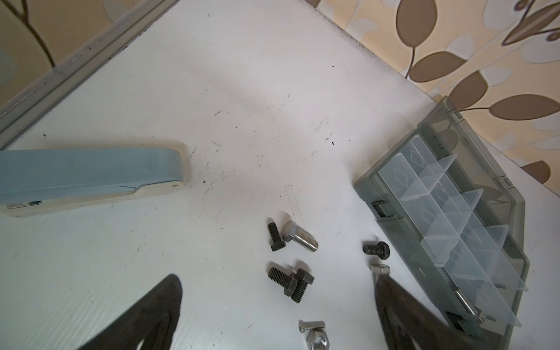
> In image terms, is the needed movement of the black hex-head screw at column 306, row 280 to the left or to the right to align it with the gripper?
Left
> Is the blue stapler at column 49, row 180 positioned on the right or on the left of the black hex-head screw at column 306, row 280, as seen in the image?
Left
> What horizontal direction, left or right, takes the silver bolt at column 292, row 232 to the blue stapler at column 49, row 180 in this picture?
Left
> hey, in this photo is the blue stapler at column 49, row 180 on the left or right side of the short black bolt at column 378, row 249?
Left
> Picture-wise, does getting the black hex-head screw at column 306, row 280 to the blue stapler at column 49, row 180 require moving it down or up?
Up
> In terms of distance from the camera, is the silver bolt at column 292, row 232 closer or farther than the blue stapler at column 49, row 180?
Farther
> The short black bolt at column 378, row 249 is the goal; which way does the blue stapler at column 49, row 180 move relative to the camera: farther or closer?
Farther
